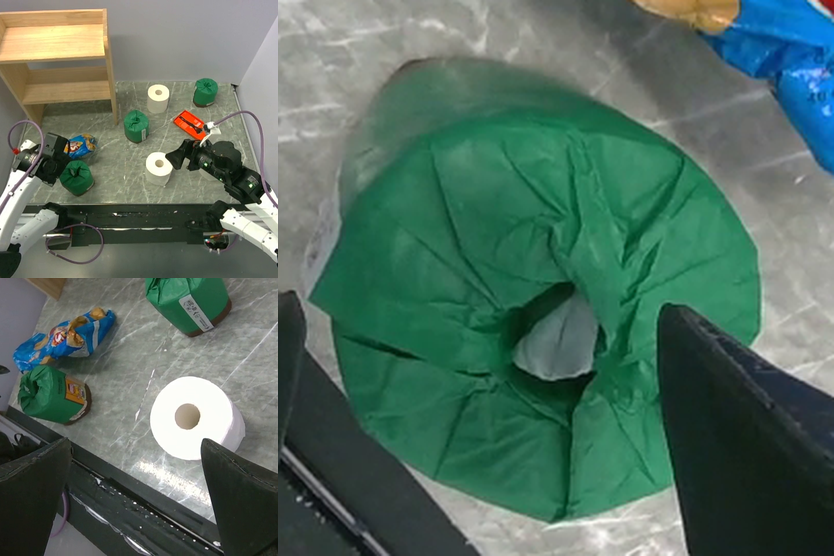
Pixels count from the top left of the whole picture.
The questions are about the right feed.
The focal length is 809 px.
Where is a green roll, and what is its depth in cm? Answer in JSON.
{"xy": [542, 320], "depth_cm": 19.7}
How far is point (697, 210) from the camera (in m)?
0.198
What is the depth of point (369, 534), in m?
0.356
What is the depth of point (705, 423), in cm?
11.3
